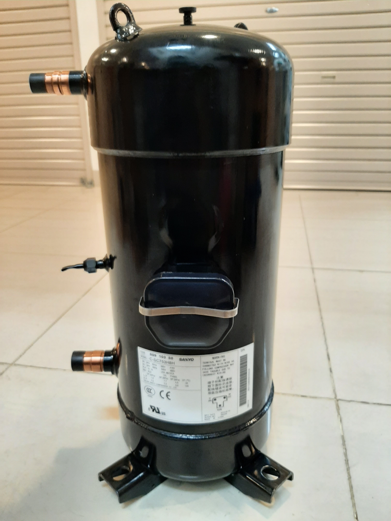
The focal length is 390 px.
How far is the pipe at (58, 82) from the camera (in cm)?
43.8
